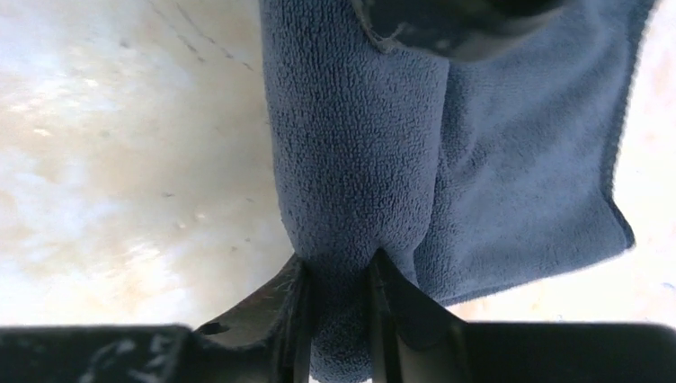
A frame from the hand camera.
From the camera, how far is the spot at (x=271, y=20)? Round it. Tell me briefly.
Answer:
Roughly 10 cm from the viewpoint.
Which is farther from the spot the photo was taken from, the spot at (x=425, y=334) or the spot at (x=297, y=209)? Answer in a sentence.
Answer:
It would be the spot at (x=297, y=209).
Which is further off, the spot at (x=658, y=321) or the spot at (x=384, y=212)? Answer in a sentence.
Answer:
The spot at (x=658, y=321) is further.
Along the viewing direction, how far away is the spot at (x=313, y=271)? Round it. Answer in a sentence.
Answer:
It's about 12 cm away.
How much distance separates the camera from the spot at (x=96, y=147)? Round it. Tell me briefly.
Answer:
Close to 12 cm.
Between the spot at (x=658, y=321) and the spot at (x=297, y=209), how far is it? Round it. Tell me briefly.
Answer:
Approximately 30 cm.
